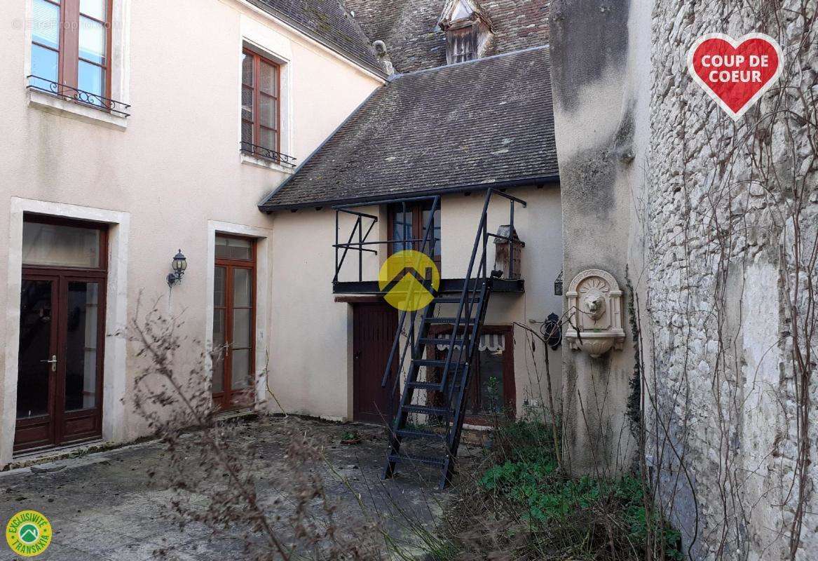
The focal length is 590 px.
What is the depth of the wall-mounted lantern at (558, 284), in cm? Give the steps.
Edges: (560, 269), (560, 296)
Physical span: about 29.7 cm
Apparent span = 296 - 269 = 27 px
Depth = focal length * physical span / apparent span = 590 * 29.7 / 27 = 649.0 cm
